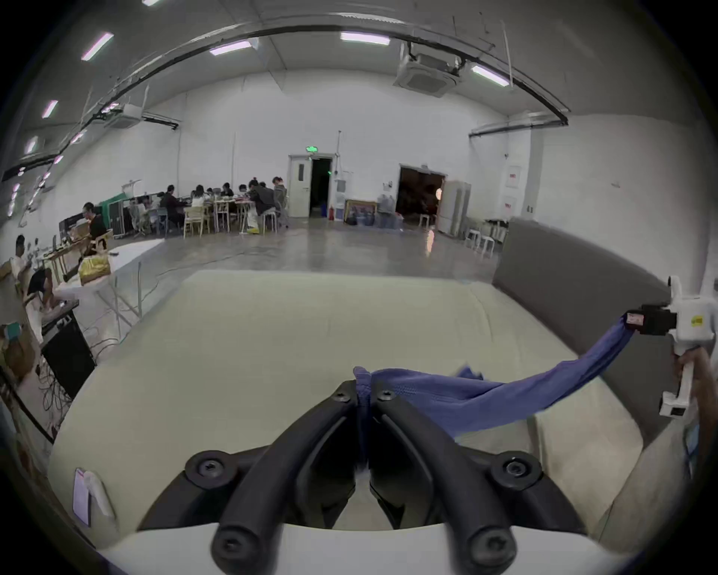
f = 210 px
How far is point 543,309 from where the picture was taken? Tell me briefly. From the lens, point 543,309 is about 0.87 m away.
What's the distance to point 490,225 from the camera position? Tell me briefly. From the lens, point 490,225 is about 5.44 m away.
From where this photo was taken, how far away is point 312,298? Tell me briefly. The scene depth at point 312,298 is 0.94 m.
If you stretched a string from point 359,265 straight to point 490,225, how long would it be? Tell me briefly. Point 359,265 and point 490,225 are 4.84 m apart.
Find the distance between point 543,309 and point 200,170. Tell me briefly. Point 543,309 and point 200,170 sit about 8.79 m from each other.
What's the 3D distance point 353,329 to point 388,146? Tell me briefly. Point 353,329 and point 388,146 sit about 6.85 m from each other.
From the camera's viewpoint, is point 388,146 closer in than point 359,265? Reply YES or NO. NO.
